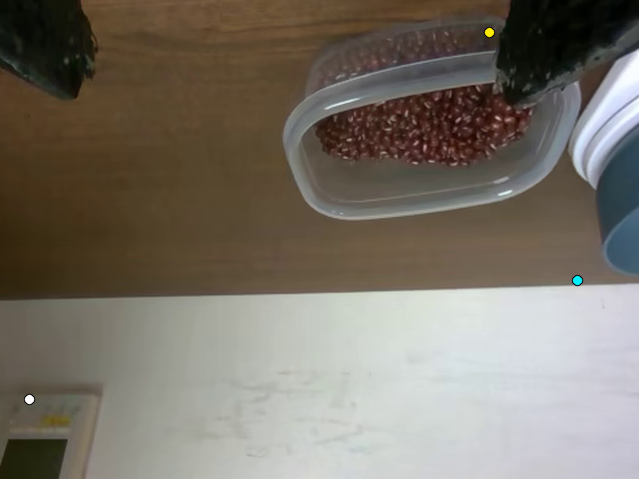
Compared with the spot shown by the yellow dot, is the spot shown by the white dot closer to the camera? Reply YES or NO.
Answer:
NO.
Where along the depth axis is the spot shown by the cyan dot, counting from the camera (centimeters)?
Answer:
60.3 cm from the camera.
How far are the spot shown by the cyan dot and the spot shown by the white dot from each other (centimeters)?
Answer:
About 75.6 cm, straight-line.
